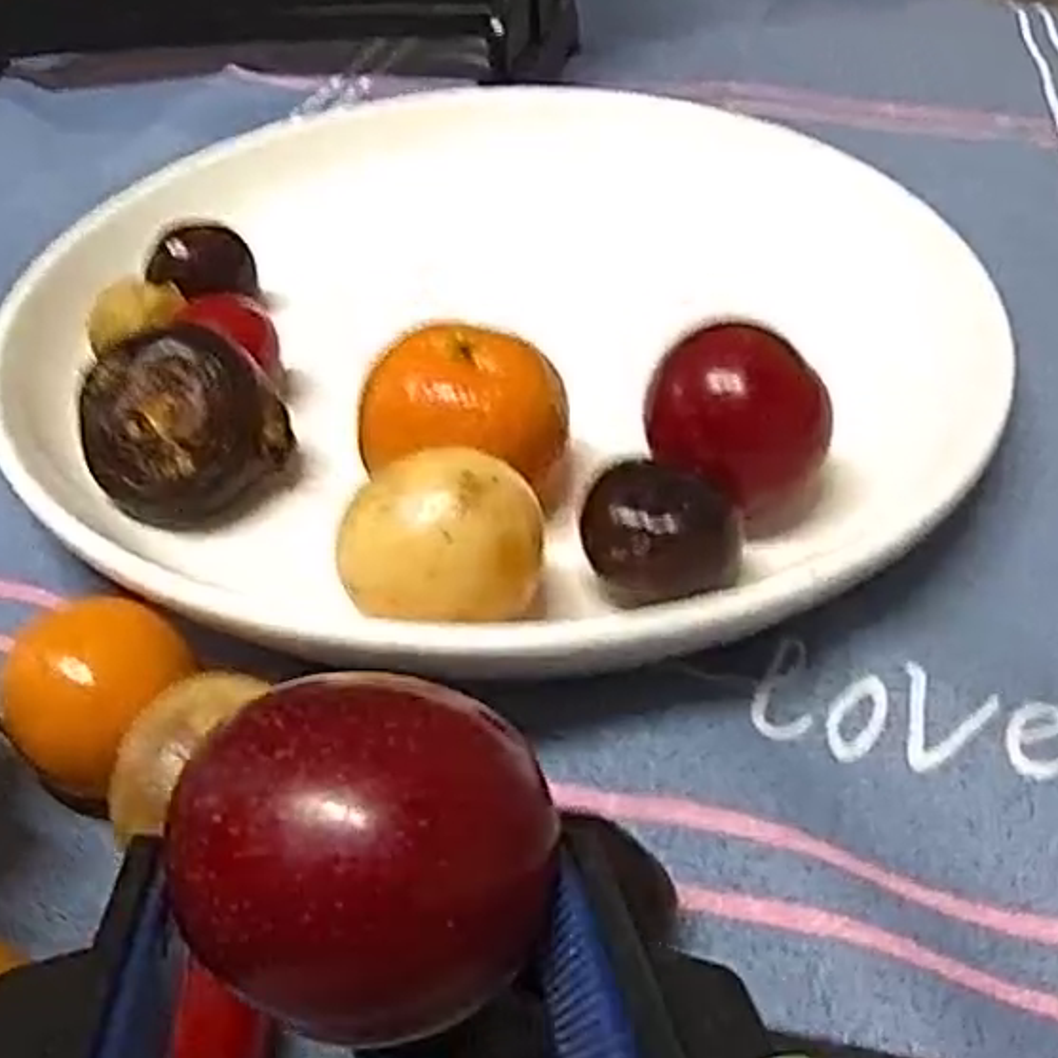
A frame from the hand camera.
If I tell someone to run a cable straight from the camera to one object, which needs more cable, the tan round fruit @ <445, 536> or the red fruit @ <361, 836>?
A. the red fruit
B. the tan round fruit
=> B. the tan round fruit
Using a heat-style depth colormap where near is light and far is dark, would the tan round fruit @ <445, 536> or the red fruit @ <361, 836> be the lighter patch? Select the red fruit @ <361, 836> or the tan round fruit @ <445, 536>.
A. the tan round fruit
B. the red fruit
=> B. the red fruit
